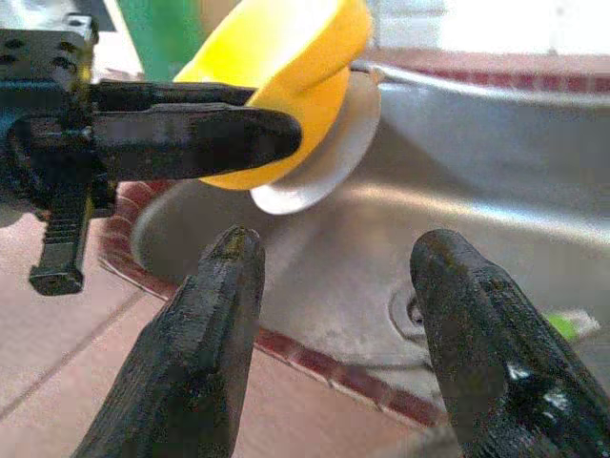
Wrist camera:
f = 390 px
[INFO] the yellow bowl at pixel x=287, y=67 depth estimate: 138 mm
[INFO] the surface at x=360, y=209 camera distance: 469 mm
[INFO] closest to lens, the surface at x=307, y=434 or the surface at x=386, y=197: The surface at x=307, y=434
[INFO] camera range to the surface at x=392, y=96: 405 mm
